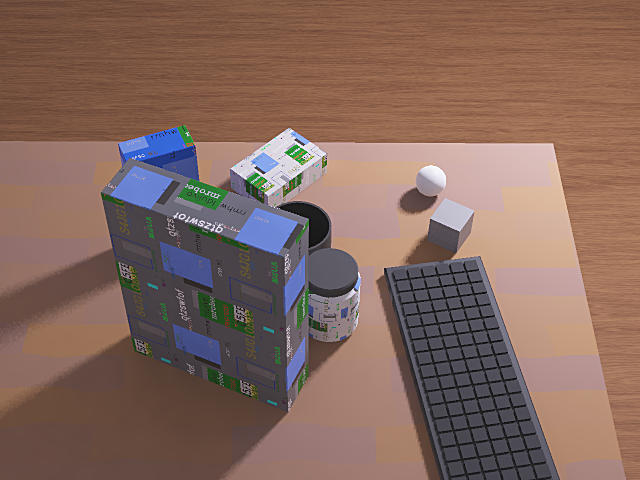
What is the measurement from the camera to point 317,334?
4.241 ft

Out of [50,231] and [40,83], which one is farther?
[40,83]

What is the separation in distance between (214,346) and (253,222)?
0.210 m

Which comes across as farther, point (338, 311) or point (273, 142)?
point (273, 142)

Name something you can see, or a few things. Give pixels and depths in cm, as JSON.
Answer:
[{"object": "box", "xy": [212, 281], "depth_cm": 111.0}, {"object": "cube", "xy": [450, 225], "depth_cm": 137.9}]

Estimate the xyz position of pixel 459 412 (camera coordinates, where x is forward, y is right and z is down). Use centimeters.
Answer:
(122.1, 16.2, 20.1)

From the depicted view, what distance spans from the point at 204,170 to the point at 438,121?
107.8cm

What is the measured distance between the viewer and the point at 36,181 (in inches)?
58.52

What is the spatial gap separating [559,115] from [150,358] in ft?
4.907

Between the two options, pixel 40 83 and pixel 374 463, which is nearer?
pixel 374 463

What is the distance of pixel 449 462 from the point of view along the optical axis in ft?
3.875

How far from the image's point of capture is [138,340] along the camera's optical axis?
1270 millimetres

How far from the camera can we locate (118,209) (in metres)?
1.090

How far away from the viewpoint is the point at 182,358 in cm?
125.5

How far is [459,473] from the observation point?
3.834ft

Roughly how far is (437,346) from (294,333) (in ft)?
0.717

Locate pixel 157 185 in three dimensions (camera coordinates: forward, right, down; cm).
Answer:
(108.8, -16.9, -5.7)

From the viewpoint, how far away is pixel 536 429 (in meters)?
1.210
